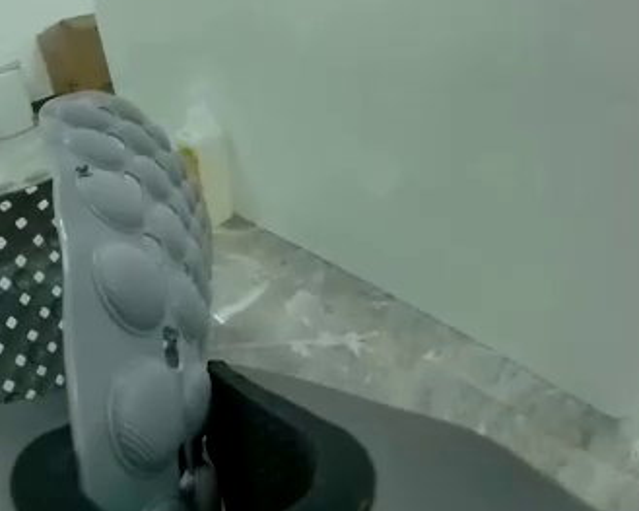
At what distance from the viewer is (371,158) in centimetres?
41.1

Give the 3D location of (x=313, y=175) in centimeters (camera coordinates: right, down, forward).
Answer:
(-0.6, -12.9, 48.2)

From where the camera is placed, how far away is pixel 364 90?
0.35 meters

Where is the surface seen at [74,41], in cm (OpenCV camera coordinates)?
(-141.6, -135.9, 109.2)

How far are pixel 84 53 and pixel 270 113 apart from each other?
186.5cm

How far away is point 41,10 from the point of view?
3.566 ft

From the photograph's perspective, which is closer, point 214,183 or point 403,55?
point 403,55

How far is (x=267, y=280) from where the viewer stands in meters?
0.54

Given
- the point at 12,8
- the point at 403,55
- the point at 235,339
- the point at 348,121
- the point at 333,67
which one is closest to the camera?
the point at 403,55

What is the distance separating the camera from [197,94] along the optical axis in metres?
0.49

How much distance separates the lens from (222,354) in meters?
0.42

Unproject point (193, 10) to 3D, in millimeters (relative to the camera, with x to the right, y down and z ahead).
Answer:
(-180, -417, 365)

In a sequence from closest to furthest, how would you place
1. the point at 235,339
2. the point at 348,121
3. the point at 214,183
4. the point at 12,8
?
the point at 348,121 → the point at 235,339 → the point at 214,183 → the point at 12,8

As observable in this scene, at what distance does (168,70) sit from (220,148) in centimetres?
21.8

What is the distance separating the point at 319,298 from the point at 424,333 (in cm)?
18.2

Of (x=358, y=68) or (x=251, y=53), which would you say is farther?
(x=251, y=53)

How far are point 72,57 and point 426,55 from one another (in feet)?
6.89

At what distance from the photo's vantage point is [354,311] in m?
0.52

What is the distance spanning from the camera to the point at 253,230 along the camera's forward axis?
63.5 centimetres

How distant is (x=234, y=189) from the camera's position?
0.60m

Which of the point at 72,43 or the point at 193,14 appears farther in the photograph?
the point at 72,43

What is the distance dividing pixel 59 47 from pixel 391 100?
2235 mm

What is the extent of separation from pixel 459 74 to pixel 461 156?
0.09 m
